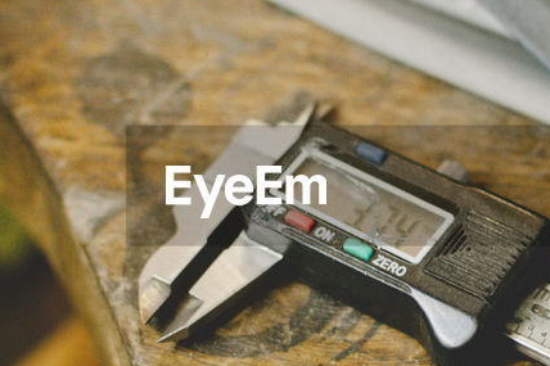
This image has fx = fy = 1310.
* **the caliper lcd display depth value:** 0.24 metres
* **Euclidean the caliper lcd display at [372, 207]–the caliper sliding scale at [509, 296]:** 0.03 metres
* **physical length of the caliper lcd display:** 0.03 metres
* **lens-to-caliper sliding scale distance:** 0.23 metres
